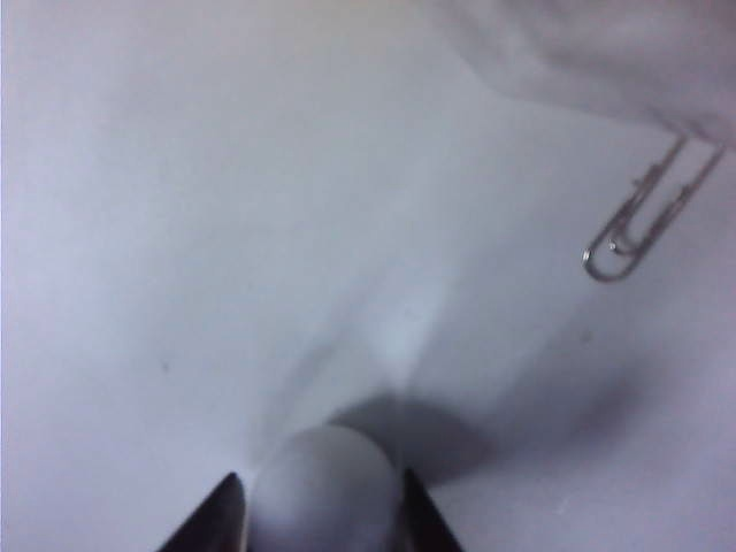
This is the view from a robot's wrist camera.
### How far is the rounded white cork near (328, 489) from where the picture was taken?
8.5 cm

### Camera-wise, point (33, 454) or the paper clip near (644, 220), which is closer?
The paper clip near (644, 220)

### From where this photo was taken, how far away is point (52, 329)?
11.1 cm

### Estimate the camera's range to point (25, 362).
11.5 cm

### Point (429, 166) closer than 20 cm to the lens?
Yes

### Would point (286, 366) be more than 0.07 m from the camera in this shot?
Yes

